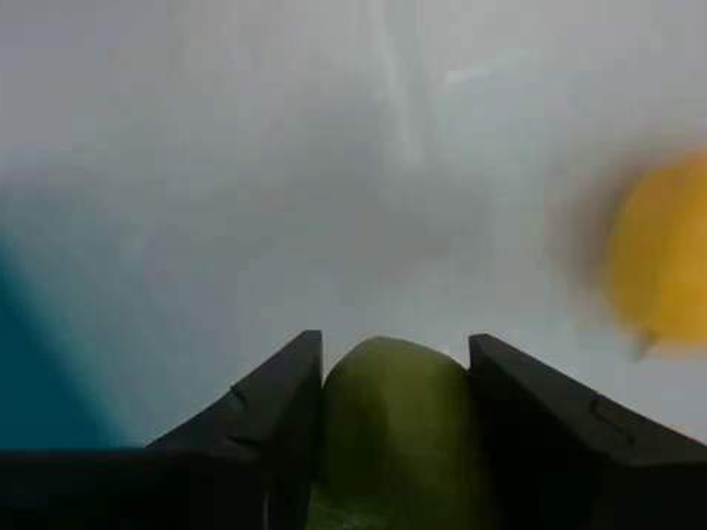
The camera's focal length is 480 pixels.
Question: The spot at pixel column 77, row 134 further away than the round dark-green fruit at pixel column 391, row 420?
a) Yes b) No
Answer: a)

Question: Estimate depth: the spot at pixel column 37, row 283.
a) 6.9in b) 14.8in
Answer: a)

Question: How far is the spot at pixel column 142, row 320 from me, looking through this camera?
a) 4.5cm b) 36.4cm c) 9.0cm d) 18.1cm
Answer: d)

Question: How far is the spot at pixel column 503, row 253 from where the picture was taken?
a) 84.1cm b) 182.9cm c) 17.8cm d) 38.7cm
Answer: c)

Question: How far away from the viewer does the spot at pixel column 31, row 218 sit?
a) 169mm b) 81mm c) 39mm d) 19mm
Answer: a)

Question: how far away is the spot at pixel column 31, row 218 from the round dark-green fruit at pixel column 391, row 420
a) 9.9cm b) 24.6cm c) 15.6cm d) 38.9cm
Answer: c)

